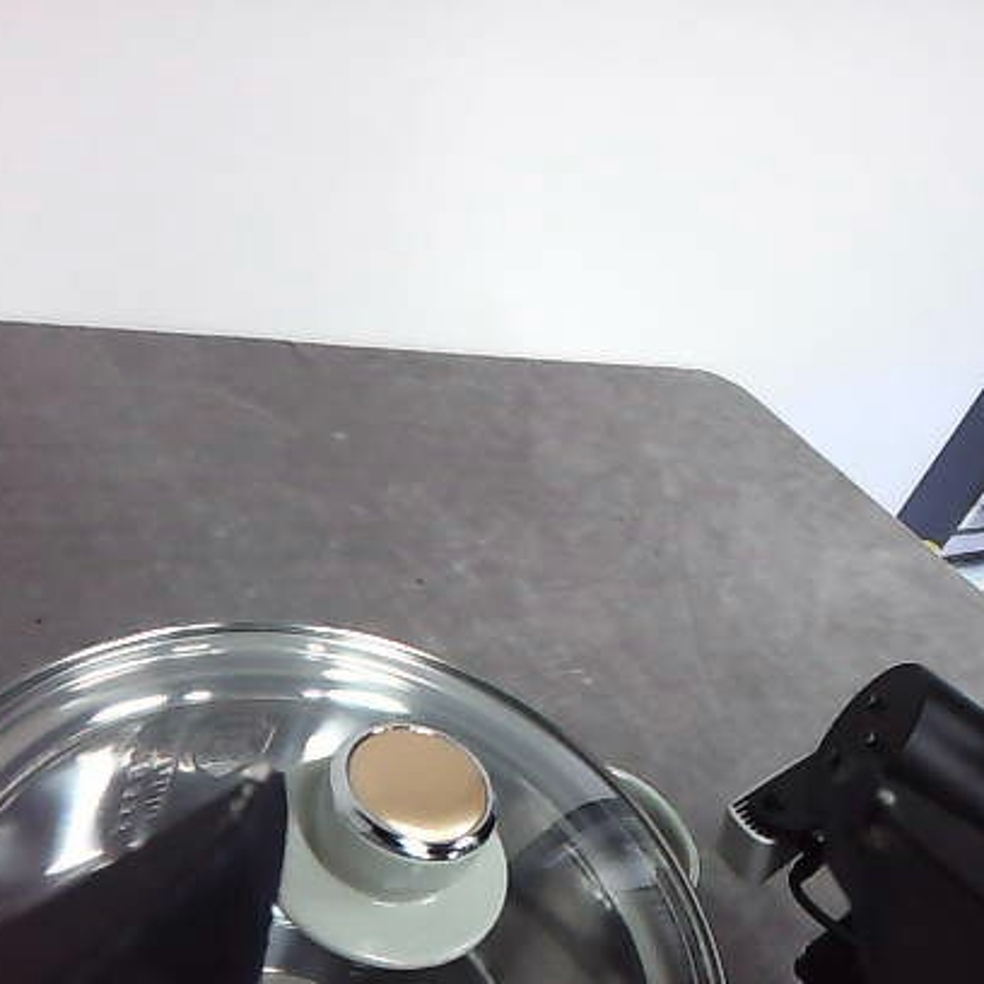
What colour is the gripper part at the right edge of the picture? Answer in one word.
Black
Is the width of the knob at pixel [418, 794] above 61mm? Answer yes or no.
no
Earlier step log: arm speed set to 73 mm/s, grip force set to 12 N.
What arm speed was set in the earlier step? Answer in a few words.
73 mm/s
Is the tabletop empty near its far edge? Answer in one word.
Yes
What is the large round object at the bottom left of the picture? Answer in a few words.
A clear pot lid
